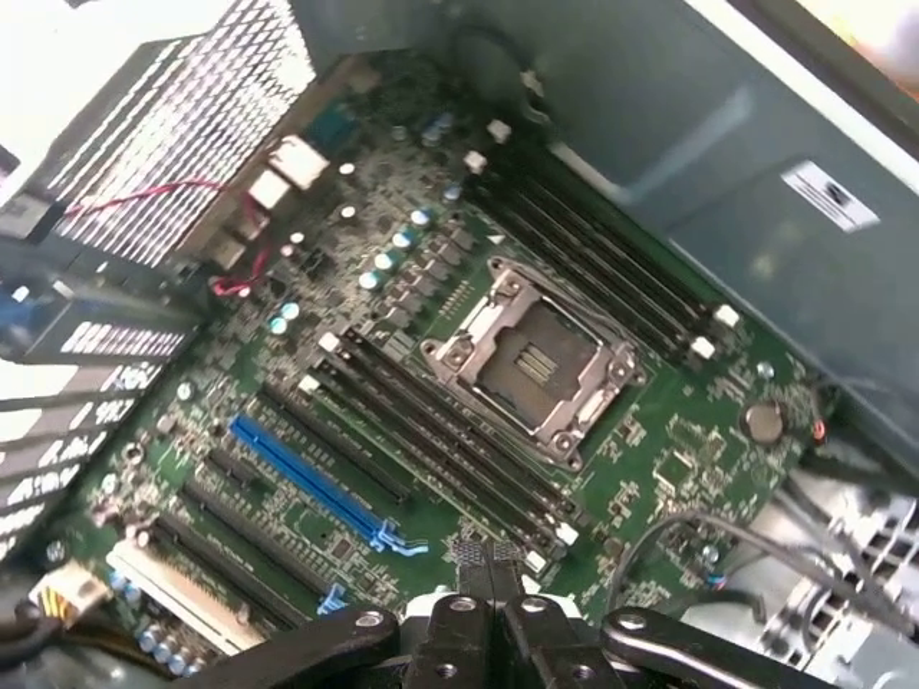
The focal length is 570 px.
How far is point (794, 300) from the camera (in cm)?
26.2
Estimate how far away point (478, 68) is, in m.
0.27
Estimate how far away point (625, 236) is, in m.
0.29
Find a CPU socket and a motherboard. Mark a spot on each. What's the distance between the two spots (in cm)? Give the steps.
CPU socket: at (521, 358), depth ~ 29.3 cm
Motherboard: at (464, 358), depth ~ 28.5 cm
Difference in the image plane ~ 3.0 cm
Depth difference = 29.3 - 28.5 = 0.8 cm
Total distance = sqrt(difference in the image plane**2 + depth difference**2) = sqrt(3.0**2 + 0.8**2) = 3.1 cm
